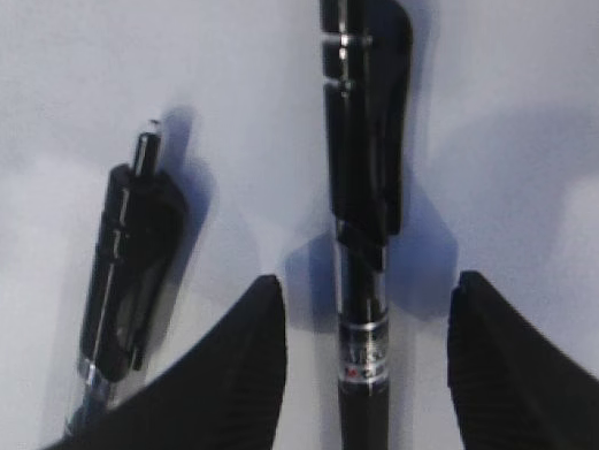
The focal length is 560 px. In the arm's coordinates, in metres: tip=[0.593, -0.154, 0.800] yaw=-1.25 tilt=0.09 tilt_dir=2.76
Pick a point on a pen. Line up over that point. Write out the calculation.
Pen: at (143, 219)
Where the gripper would land: (363, 290)
Offset right in the image ≈ -0.043 m
Offset up in the image ≈ 0.020 m
Image right, in the arm's axes = (cos(yaw), sin(yaw)) = (cos(-1.25), sin(-1.25)) = (0.315, -0.949)
Image up, in the arm's axes = (-sin(yaw), cos(yaw)) = (0.949, 0.315)
Move = offset right · image right + offset up · image up = -0.043 · (0.315, -0.949) + 0.020 · (0.949, 0.315) = (0.005, 0.047) m
New position = tip + move = (0.593, -0.154) + (0.005, 0.047) = (0.598, -0.107) m
Length of the move = √(0.005² + 0.047²) = 0.047 m
Lined up before the move (within 0.02 m)? 0.047 ≥ 0.02, so no
